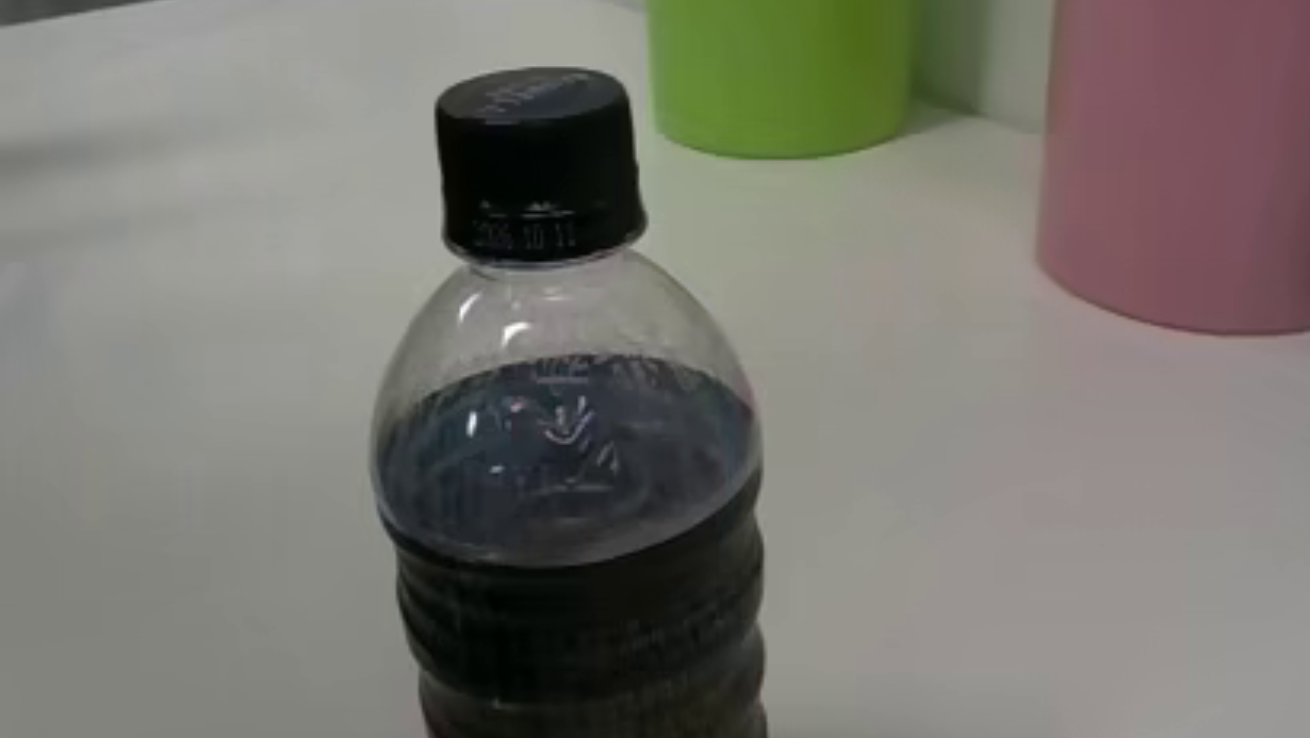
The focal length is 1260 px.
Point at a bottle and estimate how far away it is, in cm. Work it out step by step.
Pixel: (567, 484)
Endpoints: (393, 537), (754, 528)
Size in the image = sqrt((754 - 393)^2 + (537 - 528)^2) = 361 px
Physical size: about 6.1 cm
Distance from the camera = focal length * physical size / size in the image = 1260 * 6.1 / 361 = 21.3 cm
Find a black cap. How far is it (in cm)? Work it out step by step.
Pixel: (512, 164)
Endpoints: (441, 177), (634, 152)
Size in the image = sqrt((634 - 441)^2 + (177 - 152)^2) = 195 px
Physical size: about 3.0 cm
Distance from the camera = focal length * physical size / size in the image = 1260 * 3.0 / 195 = 19.4 cm
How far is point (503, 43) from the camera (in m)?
0.884
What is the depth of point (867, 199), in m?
0.632
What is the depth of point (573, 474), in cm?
19.6
